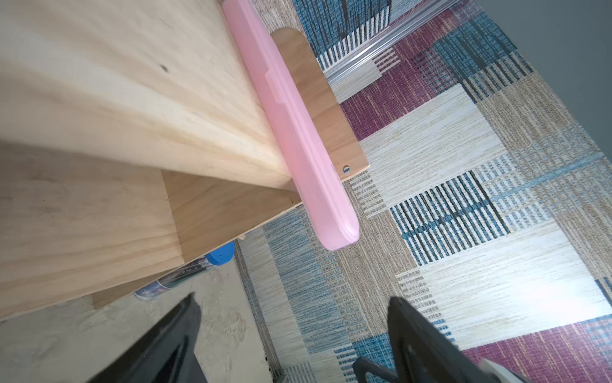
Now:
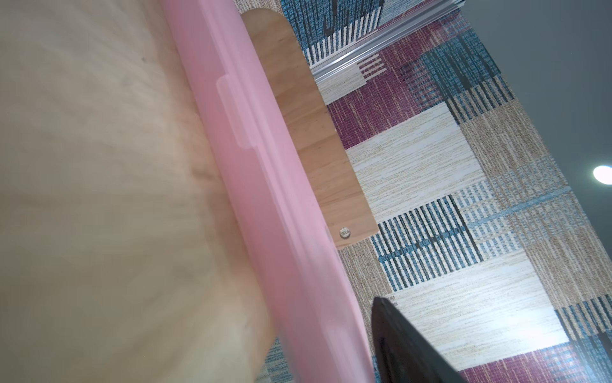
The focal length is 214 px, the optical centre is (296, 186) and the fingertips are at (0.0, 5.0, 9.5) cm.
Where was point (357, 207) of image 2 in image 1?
[352, 150]
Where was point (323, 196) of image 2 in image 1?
[329, 146]
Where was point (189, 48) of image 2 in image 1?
[247, 55]
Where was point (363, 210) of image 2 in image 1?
[357, 153]
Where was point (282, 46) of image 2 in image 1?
[297, 50]
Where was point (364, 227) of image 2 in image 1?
[360, 165]
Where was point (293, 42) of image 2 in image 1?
[305, 46]
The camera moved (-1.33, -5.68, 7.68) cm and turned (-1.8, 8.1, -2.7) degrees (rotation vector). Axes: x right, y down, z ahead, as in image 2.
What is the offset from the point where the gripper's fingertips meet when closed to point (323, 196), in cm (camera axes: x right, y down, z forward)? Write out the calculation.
Same point in image 1: (329, 146)
Lens distortion: small
Without the rotation = (329, 146) rotated by (1.8, -8.1, 2.7) degrees = (301, 140)
Shift in y = 140 − 196 = -56 px
Pixels from centre = 140 − 186 = -46 px
Depth = (focal length × move down − pixels from centre × move ahead) / shift = (214 × (-5.68) − (-46) × 7.68) / (-56) = (-1215.52 − (-353.28)) / (-56) = -862.24 / (-56) = 15.4 cm
Right of the camera = (x − centre x) × depth / focal length = (323 − 296) × 15.4 / 214 = 1.9 cm
Down from the camera = (y − centre y) × depth / focal length = (196 − 186) × 15.4 / 214 = 0.7 cm
Offset = (right, down, depth) − fingertips = (1.9, 0.7, 15.4) − (0.0, 5.0, 9.5) = (1.9, -4.3, 5.9) cm
Would closing now pinch that exact spot? no
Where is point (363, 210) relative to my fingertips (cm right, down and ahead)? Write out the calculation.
Same point in image 1: (357, 153)
Lens distortion: small, but non-square pixels can throw off triangulation
Estimated depth ≈ 16.1 cm
Right of the camera = (x − centre x) × depth / focal length = (363 − 296) × 16.1 / 214 = 5.0 cm
Down from the camera = (y − centre y) × depth / focal length = (210 − 186) × 16.1 / 214 = 1.8 cm
Offset = (right, down, depth) − fingertips = (5.0, 1.8, 16.1) − (0.0, 5.0, 9.5) = (5.0, -3.2, 6.6) cm
Would closing now pinch that exact spot? no
